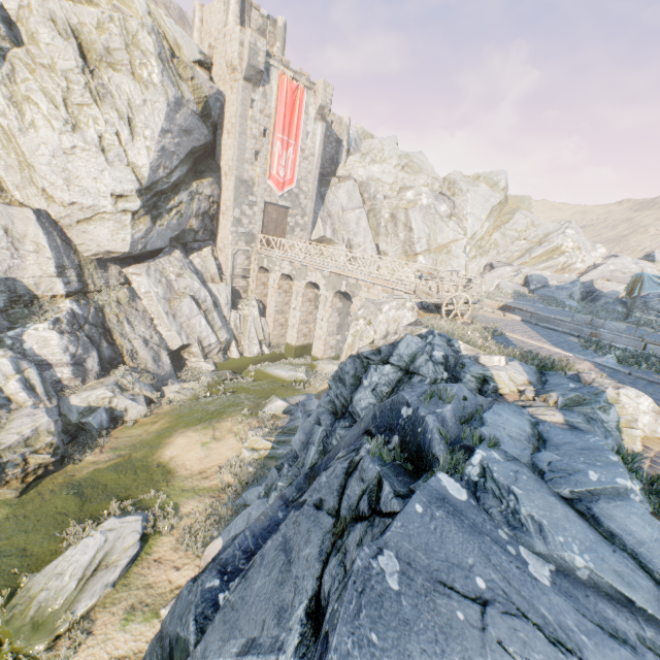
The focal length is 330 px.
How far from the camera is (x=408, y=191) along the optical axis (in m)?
37.9

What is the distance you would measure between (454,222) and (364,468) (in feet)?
123

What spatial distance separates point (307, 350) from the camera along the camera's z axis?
1117 inches

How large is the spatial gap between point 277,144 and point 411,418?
28.2m

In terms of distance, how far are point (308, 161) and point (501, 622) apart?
33.5 metres

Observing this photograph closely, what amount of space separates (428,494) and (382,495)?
703 mm

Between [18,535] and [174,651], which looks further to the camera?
[18,535]

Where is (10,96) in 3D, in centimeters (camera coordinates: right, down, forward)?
(-1706, -1249, 1764)

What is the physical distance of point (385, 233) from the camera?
124ft

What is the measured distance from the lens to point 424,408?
5.13 meters

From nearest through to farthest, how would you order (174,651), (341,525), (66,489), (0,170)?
(341,525)
(174,651)
(66,489)
(0,170)

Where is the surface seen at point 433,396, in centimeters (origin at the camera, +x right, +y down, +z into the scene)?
(167, 107, 531)

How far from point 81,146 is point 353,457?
77.6 ft

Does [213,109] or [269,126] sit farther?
[269,126]

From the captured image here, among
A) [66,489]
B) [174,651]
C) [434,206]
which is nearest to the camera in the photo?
[174,651]

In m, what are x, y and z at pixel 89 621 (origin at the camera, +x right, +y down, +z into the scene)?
(-6.01, 7.28, 8.24)

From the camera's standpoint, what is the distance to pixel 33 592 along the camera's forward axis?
8742mm

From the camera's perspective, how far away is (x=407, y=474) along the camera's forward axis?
4.31 meters

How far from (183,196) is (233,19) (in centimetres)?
1591

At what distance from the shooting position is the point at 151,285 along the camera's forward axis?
22203 millimetres

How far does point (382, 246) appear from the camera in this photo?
3772 cm

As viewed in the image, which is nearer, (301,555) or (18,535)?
(301,555)

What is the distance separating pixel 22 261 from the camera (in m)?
17.4
